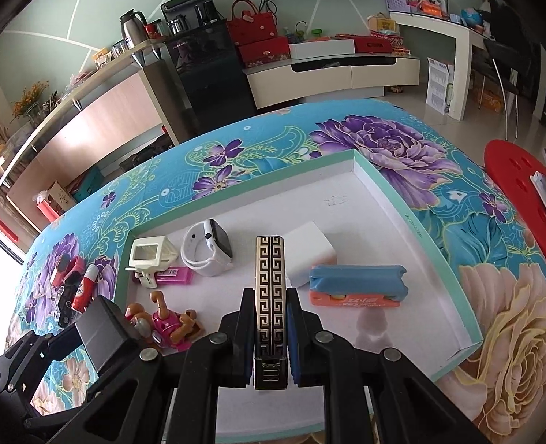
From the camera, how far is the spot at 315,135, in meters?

Roughly 0.313 m from the viewpoint.

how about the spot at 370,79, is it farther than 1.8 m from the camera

no

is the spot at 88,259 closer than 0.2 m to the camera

no

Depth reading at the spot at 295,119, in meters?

I'd estimate 0.353 m.

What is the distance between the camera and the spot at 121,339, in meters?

Maybe 0.100 m.

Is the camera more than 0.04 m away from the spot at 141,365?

yes

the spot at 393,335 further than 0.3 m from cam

no

